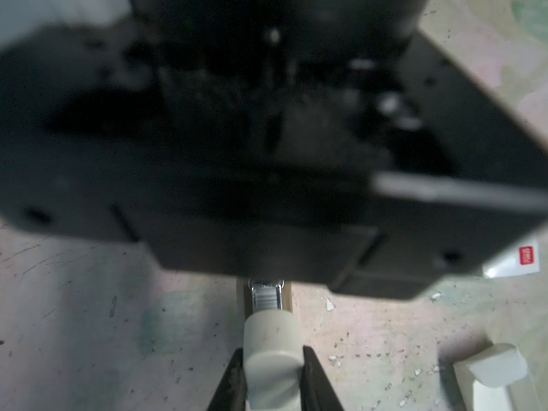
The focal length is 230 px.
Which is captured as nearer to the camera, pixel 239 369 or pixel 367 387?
pixel 239 369

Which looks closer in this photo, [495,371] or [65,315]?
[495,371]

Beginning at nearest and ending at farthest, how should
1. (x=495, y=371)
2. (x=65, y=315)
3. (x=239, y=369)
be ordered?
(x=239, y=369)
(x=495, y=371)
(x=65, y=315)

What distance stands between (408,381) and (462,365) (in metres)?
0.03

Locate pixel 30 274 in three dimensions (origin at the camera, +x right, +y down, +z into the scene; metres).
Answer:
(-0.150, 0.039, 0.137)

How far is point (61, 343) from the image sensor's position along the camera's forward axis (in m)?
0.14

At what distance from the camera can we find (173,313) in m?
0.14

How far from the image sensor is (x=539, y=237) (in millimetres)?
136

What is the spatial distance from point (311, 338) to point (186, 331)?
75 mm

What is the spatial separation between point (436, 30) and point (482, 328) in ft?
0.54

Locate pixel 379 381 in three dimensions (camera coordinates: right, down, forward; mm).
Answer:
(63, 99, 132)

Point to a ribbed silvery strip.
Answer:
(267, 299)

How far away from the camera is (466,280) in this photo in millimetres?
135

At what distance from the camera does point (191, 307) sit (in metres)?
0.14

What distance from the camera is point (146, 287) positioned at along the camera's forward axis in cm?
13.6

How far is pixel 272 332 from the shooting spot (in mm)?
79

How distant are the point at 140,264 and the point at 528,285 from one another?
232 millimetres

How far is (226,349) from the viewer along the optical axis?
0.438 ft
